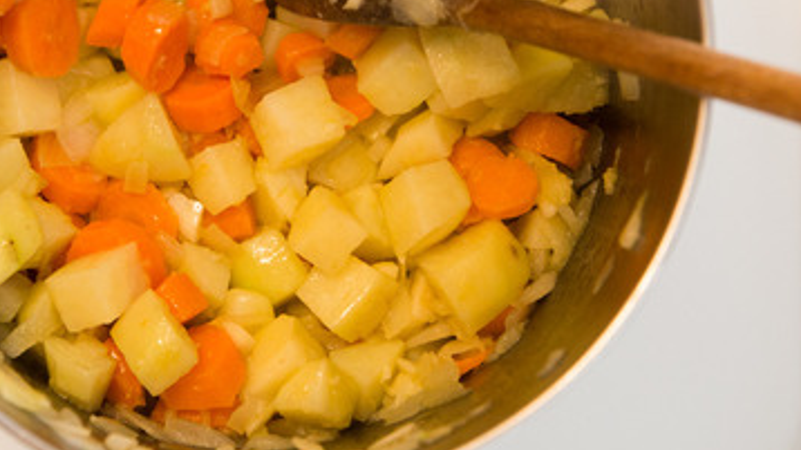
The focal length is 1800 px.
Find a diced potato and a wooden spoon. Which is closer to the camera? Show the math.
Diced potato: pixel (477, 272), depth ≈ 46.3 cm
Wooden spoon: pixel (681, 63), depth ≈ 38.3 cm
Depths: 38.3 < 46.3
Answer: wooden spoon
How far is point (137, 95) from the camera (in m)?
0.485
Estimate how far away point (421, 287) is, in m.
0.475
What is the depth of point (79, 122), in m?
0.488
